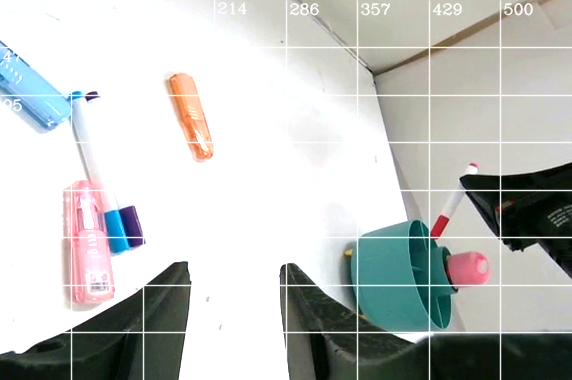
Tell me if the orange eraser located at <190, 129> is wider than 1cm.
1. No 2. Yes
2.
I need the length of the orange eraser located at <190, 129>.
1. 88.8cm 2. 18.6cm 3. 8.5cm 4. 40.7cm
3.
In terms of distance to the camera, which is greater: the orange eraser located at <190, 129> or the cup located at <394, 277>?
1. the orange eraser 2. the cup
2.
